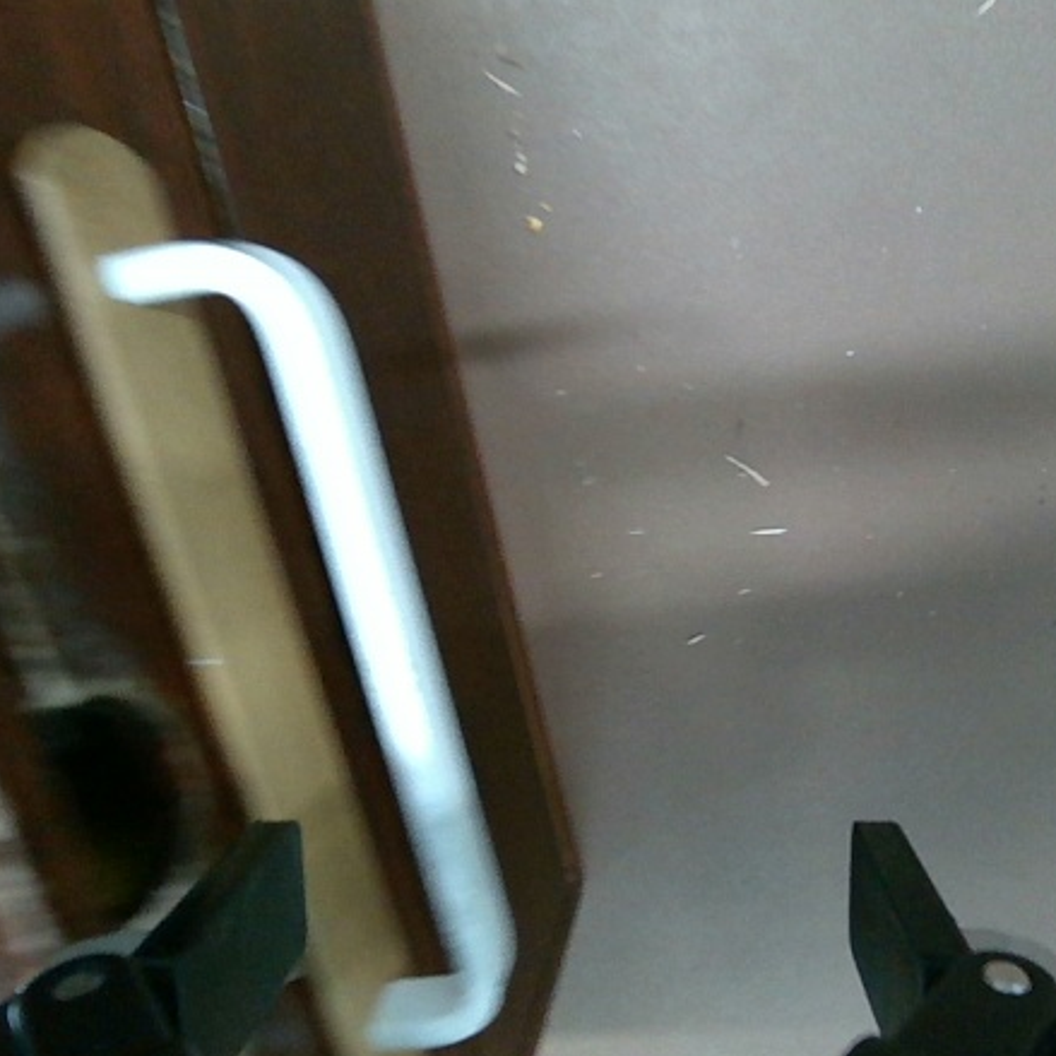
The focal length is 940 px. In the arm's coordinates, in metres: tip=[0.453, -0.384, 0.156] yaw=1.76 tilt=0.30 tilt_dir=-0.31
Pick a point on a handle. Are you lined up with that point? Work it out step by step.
Handle: pixel (297, 321)
Spot straight below the gripper: (677, 520)
Offset right in the image ≈ -0.049 m
Offset up in the image ≈ 0.092 m
Image right, in the arm's axes = (cos(yaw), sin(yaw)) = (cos(1.76), sin(1.76)) = (-0.188, 0.982)
Image up, in the arm's axes = (-sin(yaw), cos(yaw)) = (-0.982, -0.188)
Move = offset right · image right + offset up · image up = -0.049 · (-0.188, 0.982) + 0.092 · (-0.982, -0.188) = (-0.081, -0.065) m
New position = tip + move = (0.453, -0.384) + (-0.081, -0.065) = (0.372, -0.449) m
Distance to move = √((-0.081)² + (-0.065)²) = 0.104 m
Lined up (within 0.02 m)? 0.104 ≥ 0.02, so no
